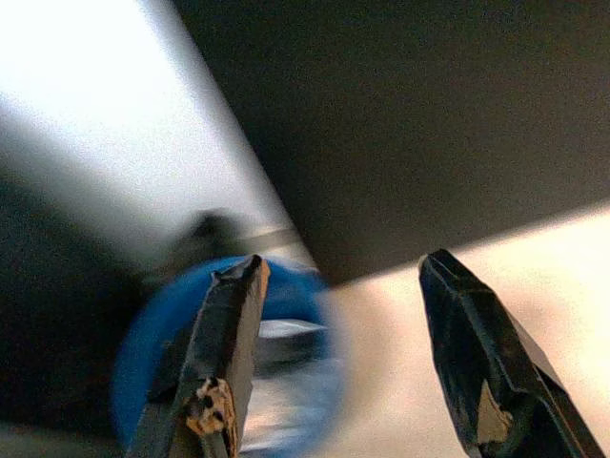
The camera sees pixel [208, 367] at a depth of 6.5 cm.
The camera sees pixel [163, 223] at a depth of 80.4 cm.
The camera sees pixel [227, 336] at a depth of 7.0 cm.
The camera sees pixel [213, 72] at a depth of 38.6 cm.
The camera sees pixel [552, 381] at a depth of 6.6 cm.
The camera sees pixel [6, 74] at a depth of 50.0 cm.
